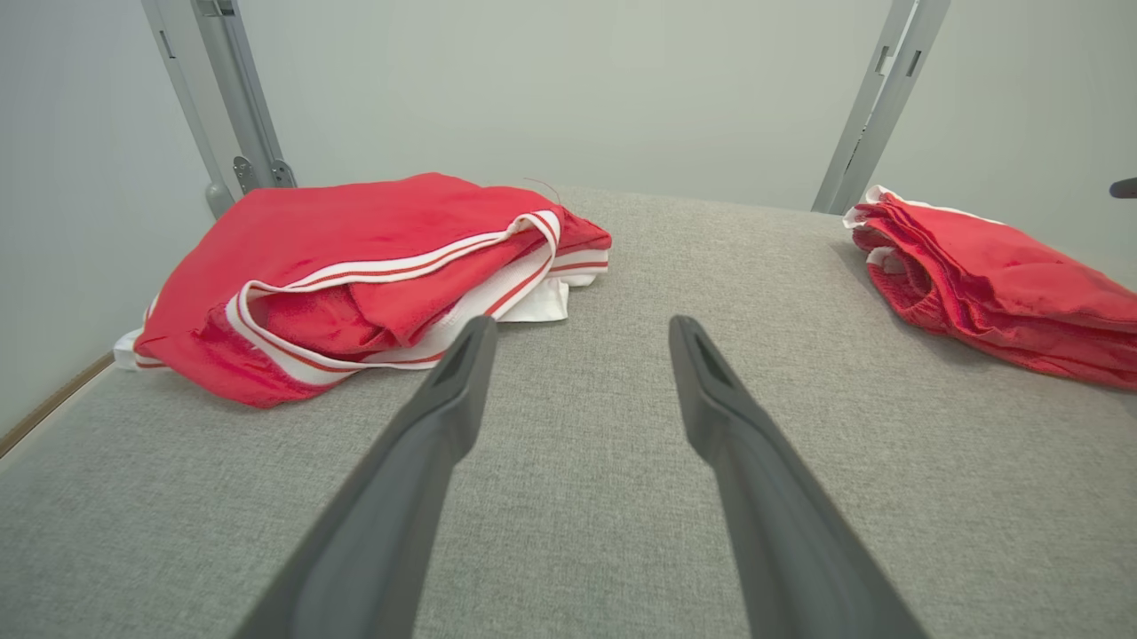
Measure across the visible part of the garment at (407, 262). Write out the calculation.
Real size ≈ 23.3 cm
Edges: (142, 328), (582, 219)
Size in the image = sqrt((582 - 142)^2 + (328 - 219)^2) = 453 px
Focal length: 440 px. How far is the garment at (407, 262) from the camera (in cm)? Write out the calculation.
Distance from the camera = focal length * real size / size in the image = 440 * 23.3 / 453 = 22.6 cm
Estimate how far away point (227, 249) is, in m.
0.246
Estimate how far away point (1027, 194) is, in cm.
69.7
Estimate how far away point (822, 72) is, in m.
0.635
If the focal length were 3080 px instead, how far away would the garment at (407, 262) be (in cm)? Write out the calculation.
Distance from the camera = focal length * real size / size in the image = 3080 * 23.3 / 453 = 158.4 cm
